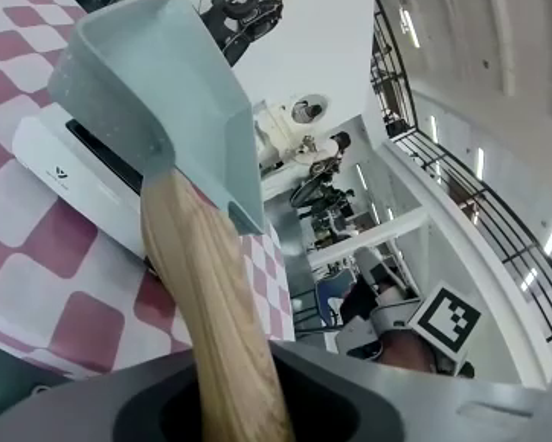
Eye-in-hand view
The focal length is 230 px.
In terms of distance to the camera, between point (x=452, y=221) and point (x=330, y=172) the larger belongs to point (x=452, y=221).
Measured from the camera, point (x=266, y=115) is 3.08 m away.
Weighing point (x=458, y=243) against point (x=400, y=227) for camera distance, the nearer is point (x=458, y=243).
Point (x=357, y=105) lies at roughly 3.55 m from the camera.
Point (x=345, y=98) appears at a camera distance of 3.43 m.
